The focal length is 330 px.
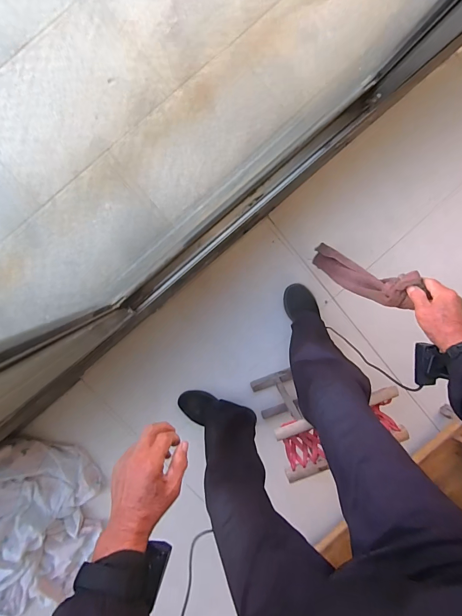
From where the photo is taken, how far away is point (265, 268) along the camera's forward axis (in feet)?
3.588

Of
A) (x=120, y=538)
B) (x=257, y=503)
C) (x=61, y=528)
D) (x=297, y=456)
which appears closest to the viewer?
(x=120, y=538)

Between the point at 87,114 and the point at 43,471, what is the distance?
1.143m

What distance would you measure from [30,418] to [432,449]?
1.247m

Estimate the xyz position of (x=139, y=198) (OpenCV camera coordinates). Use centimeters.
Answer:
(-31.6, -37.7, 114.8)

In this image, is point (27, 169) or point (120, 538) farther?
point (27, 169)

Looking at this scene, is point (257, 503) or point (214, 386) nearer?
point (257, 503)

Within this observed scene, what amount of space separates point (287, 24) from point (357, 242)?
2.528 feet

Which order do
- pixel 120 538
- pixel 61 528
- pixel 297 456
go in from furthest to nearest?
1. pixel 61 528
2. pixel 297 456
3. pixel 120 538

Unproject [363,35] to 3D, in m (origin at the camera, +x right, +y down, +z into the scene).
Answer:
(0.447, -0.922, 1.125)

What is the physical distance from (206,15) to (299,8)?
1.030 feet

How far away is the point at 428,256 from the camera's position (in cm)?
117.1

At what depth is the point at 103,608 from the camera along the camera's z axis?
0.345 meters

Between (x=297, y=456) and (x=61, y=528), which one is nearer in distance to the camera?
(x=297, y=456)

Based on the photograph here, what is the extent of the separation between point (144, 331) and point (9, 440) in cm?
51.1

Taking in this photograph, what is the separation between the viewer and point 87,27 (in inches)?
41.59

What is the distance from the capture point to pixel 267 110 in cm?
114.3

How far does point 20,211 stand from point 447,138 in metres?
1.376

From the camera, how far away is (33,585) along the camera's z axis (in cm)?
103.1

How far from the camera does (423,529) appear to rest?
1.495 ft

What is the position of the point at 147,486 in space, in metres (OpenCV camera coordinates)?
(-0.104, 0.224, 0.416)

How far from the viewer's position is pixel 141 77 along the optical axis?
1091 mm

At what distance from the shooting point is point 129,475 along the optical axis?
1.412ft
